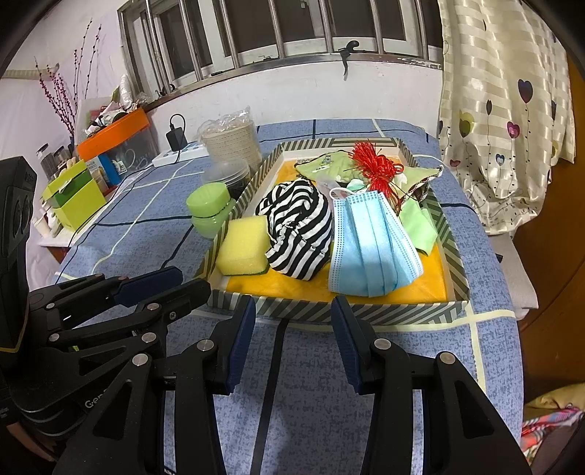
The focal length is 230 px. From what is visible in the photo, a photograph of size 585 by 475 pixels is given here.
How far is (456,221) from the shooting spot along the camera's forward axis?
0.216 metres

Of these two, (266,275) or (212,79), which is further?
(212,79)

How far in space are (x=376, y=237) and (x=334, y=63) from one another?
1.905 feet

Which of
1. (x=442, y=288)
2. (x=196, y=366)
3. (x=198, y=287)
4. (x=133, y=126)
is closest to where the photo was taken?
(x=196, y=366)

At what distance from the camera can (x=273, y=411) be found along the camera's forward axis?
125 millimetres

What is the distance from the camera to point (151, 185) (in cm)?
47.6

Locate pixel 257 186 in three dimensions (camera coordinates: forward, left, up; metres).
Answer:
(0.315, 0.048, 0.085)

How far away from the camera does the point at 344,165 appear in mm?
270

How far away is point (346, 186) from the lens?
0.265 meters

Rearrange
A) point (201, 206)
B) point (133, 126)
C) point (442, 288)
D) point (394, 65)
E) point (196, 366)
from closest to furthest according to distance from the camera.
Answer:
point (196, 366) → point (442, 288) → point (201, 206) → point (394, 65) → point (133, 126)

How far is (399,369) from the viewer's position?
0.062 meters

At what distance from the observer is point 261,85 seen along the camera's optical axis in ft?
1.765

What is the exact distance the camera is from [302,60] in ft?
1.550

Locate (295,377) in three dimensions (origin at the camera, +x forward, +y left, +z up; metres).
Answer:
(0.141, -0.004, -0.095)

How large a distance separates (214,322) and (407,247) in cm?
17.6

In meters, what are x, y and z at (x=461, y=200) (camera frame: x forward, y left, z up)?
(0.239, -0.235, 0.062)

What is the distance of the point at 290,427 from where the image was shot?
0.115 m

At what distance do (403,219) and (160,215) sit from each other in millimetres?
380

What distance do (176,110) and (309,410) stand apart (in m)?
0.869

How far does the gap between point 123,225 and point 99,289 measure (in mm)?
339

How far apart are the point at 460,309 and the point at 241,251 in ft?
0.637

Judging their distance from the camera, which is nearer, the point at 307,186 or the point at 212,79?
the point at 307,186
